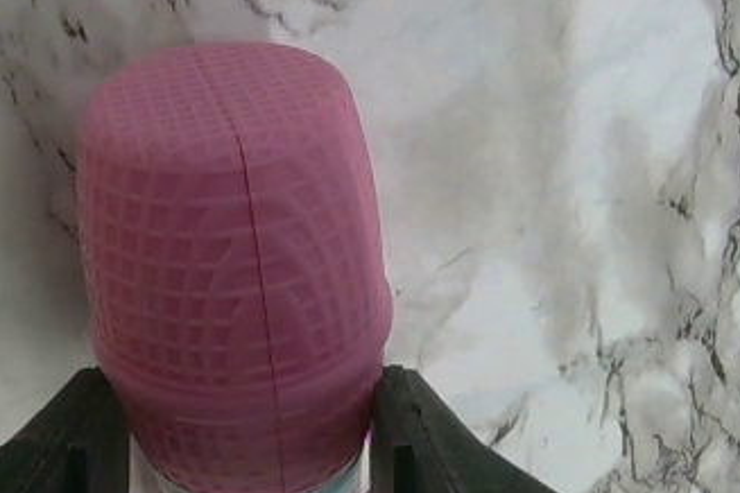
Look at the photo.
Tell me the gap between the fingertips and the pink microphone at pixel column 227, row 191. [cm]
5.4 centimeters.
